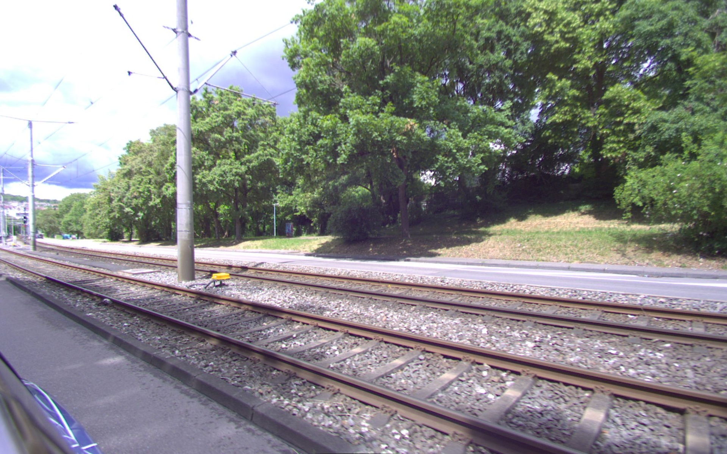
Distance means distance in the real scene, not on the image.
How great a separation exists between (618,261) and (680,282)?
12.9 feet

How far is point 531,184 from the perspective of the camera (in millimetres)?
26133

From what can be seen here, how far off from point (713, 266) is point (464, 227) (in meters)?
14.7

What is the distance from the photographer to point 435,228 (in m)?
27.3

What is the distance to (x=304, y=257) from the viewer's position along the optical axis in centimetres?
2131

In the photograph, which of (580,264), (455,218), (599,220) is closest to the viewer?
(580,264)

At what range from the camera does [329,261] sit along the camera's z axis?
17621mm

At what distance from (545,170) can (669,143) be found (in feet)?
30.3

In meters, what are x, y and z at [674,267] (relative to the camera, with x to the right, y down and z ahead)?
(9.98, 1.27, 11.91)

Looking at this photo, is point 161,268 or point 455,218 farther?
point 455,218

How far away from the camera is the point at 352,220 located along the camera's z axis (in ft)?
73.7

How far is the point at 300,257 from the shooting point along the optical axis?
21.3 metres

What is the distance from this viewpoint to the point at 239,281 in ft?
36.0

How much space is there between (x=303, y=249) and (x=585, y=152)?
64.6ft

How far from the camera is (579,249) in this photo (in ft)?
48.2

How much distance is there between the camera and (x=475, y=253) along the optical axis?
55.3ft

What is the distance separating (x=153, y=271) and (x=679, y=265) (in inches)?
718

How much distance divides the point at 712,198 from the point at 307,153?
1406 centimetres

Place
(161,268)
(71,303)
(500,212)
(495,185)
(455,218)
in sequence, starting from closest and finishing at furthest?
(71,303) → (161,268) → (495,185) → (500,212) → (455,218)

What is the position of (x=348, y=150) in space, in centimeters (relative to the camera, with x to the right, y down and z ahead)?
(-42, -342, 1772)

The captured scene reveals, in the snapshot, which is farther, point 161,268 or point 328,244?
point 328,244

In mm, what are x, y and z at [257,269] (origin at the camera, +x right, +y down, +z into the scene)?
(-3711, 1569, 14004)

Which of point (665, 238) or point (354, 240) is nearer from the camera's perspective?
point (665, 238)
